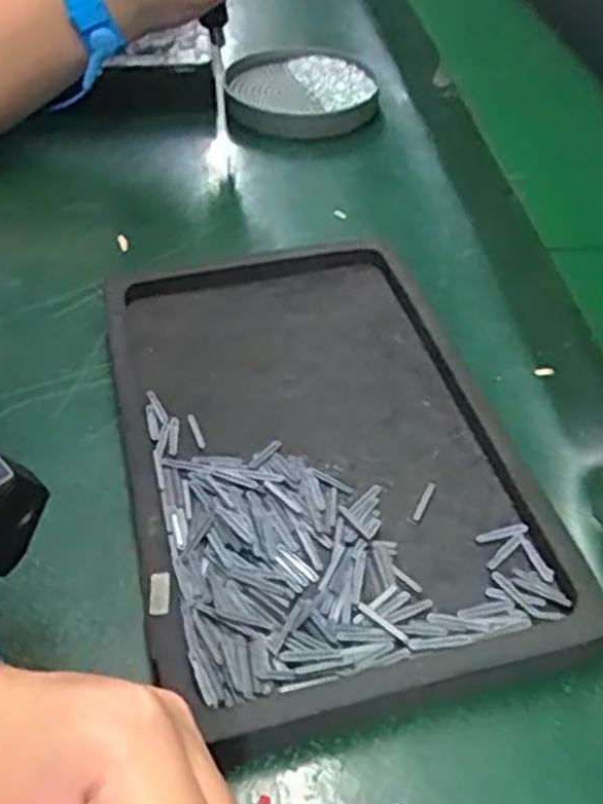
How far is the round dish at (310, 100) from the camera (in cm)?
57.9
